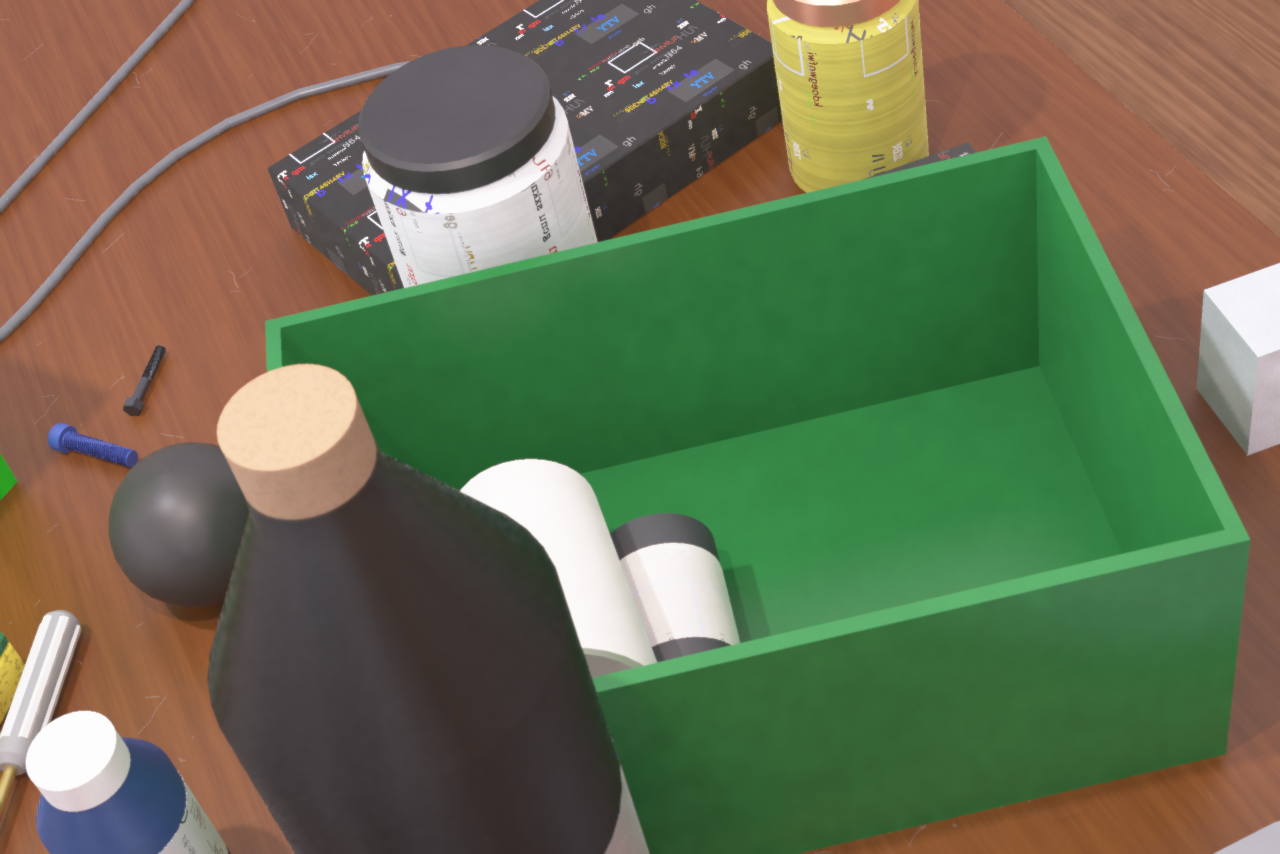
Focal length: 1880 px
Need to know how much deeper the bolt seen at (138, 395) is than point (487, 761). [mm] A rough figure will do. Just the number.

432

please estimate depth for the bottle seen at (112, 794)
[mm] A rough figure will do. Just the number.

612

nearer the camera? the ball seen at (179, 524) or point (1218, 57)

ball seen at (179, 524)

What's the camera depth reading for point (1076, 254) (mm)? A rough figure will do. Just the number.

674

